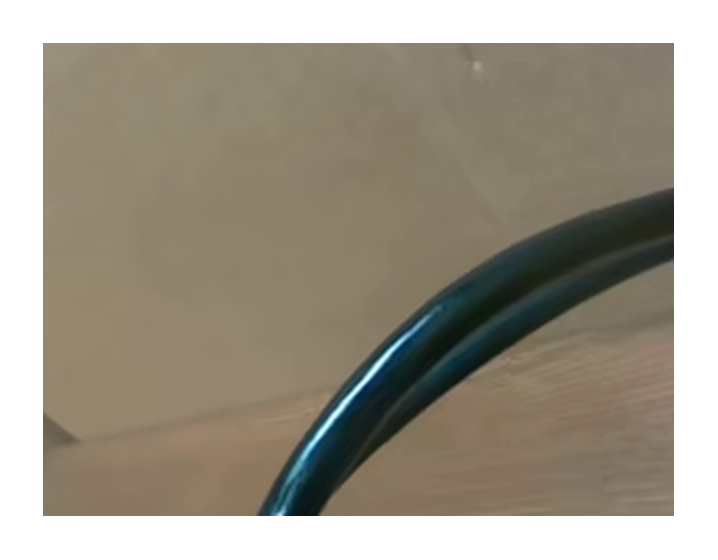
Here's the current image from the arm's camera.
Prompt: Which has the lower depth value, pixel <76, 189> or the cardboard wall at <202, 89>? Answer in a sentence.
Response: That's the cardboard wall at <202, 89>.

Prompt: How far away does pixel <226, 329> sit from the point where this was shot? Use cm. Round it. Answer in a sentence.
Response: It's roughly 76 centimeters from the lens.

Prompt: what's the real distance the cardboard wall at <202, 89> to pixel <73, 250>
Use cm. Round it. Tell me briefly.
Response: Roughly 25 centimeters.

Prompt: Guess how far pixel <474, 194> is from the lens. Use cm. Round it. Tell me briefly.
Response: Looks like 57 centimeters.

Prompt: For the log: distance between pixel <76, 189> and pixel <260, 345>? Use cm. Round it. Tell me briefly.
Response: Estimated: 21 centimeters.

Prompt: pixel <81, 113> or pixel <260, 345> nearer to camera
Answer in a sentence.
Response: Pixel <81, 113> is nearer.

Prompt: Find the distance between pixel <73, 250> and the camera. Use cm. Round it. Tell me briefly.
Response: 74 centimeters from the camera.

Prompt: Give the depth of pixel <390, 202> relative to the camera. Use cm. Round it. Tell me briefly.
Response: About 60 centimeters.

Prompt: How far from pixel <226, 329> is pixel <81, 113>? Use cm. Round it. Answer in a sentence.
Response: It comes to 24 centimeters.

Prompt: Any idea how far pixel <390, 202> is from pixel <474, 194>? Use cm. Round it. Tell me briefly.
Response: Looks like 6 centimeters.

